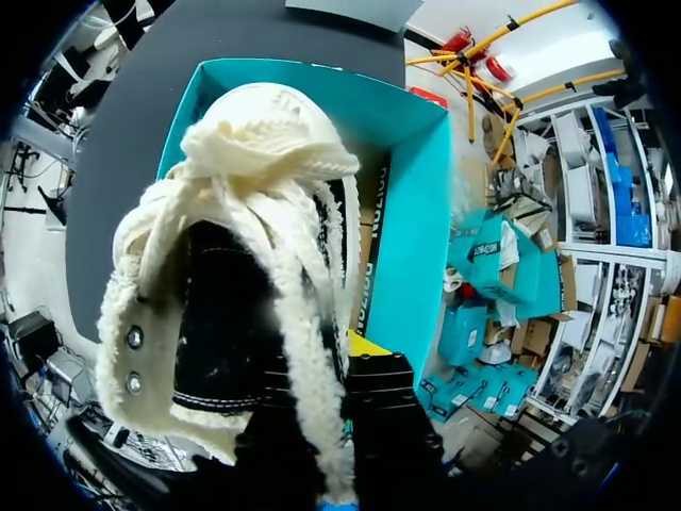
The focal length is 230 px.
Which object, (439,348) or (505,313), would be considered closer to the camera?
(505,313)

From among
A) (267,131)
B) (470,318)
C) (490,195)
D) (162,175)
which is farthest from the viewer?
(490,195)

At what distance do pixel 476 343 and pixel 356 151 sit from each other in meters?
1.446

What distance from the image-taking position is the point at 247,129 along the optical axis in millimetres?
71

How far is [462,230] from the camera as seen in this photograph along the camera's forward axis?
44.02 inches

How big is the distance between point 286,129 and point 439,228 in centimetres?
19.9

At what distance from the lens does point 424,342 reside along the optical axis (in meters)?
0.225

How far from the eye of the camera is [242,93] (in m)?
0.098

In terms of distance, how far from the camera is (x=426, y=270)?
0.787 ft

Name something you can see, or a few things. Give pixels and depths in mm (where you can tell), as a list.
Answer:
- shoebox [410,213]: 276 mm
- sneaker [239,277]

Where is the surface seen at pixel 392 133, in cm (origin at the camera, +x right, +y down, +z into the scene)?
(7.4, -17.5, 28.8)

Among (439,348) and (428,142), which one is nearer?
(428,142)

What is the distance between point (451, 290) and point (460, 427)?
194.8 cm

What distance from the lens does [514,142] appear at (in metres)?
1.444

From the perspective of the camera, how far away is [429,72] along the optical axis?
124.1 centimetres

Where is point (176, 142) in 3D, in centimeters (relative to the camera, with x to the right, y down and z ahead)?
(-15.0, -10.1, 14.3)

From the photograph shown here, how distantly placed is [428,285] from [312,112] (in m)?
0.206

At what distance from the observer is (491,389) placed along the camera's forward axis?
3.601ft
